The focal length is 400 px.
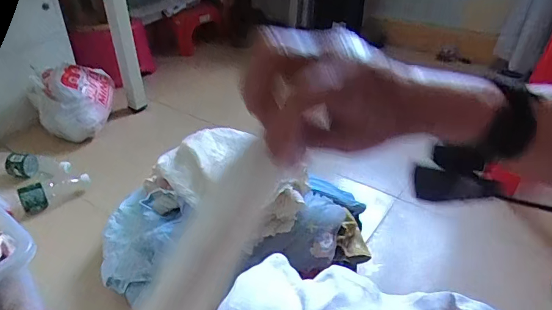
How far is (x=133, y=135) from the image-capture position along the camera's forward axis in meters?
1.23

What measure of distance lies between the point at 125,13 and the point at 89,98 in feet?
0.92

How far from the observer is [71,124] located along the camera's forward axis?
121.3 cm

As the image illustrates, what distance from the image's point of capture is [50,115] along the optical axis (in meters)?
1.22

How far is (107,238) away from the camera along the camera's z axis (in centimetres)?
81.0

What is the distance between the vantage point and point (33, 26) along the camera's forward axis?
1.19 m

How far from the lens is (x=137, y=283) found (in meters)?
0.74

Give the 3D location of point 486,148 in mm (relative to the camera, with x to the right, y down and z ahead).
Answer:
(150, -5, 287)

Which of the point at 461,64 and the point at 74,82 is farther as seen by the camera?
the point at 461,64

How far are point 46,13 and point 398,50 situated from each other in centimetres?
151.8

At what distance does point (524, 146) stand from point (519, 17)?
162.3 cm

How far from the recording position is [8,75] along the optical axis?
1210 millimetres

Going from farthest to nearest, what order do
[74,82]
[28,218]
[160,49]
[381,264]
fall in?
1. [160,49]
2. [74,82]
3. [28,218]
4. [381,264]

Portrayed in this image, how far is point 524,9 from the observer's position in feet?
5.22

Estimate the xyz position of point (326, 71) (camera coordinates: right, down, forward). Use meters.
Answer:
(0.025, -0.042, 0.200)

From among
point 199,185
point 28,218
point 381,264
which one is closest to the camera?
point 199,185

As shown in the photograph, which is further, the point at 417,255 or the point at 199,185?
the point at 417,255

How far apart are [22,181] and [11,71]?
367mm

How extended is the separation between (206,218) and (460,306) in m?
0.50

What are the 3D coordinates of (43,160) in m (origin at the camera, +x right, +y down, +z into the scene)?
(-0.640, 0.016, 1.102)

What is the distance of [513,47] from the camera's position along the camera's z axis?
68.58 inches

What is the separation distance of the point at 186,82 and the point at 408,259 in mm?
932
